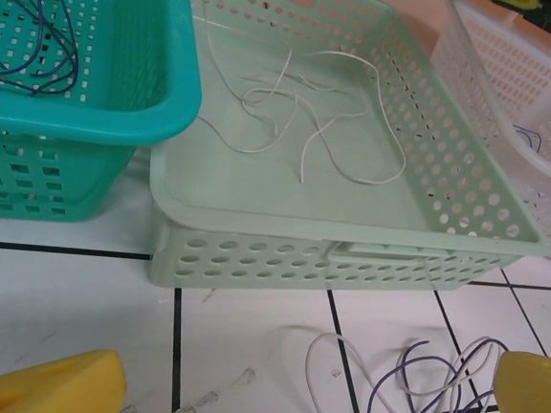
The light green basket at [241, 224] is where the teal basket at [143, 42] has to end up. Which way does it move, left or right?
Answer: right
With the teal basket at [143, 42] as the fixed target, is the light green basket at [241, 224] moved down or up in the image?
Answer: up
